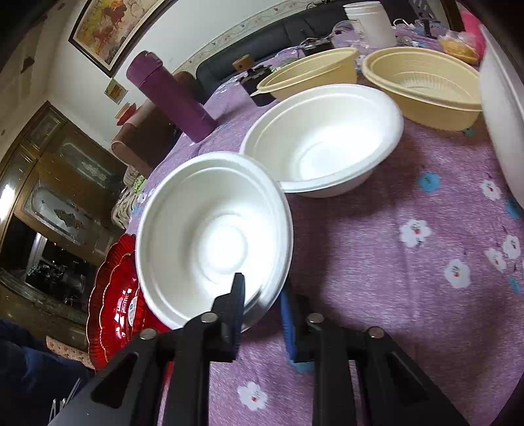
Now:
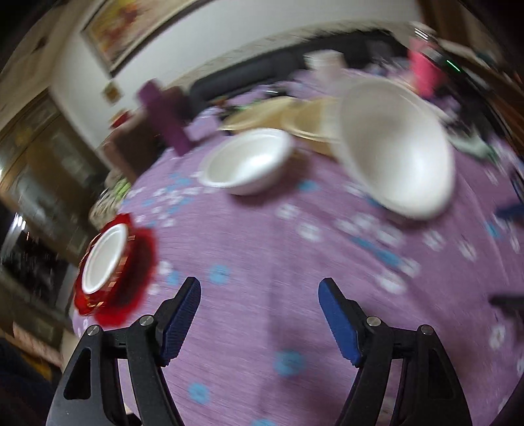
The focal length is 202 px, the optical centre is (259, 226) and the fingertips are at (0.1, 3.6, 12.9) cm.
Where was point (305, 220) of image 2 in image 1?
[448, 250]
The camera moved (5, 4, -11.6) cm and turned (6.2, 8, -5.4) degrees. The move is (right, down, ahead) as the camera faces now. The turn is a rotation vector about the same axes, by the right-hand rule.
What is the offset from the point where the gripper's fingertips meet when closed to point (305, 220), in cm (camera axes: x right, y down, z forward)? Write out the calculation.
Same point in image 1: (448, 250)
Lens distortion: too large to triangulate
Estimated depth ≈ 20.9 cm
Right of the camera = (x - centre x) · depth / focal length = (305 - 259) · 20.9 / 202 = 4.8 cm
Down from the camera = (y - centre y) · depth / focal length = (220 - 226) · 20.9 / 202 = -0.6 cm
From the fingertips = (right, down, depth) - fingertips = (4.8, -0.6, 20.9) - (0.1, 3.6, 12.9) = (4.7, -4.2, 8.0) cm
If I closed now, would that point be between the fingertips? no
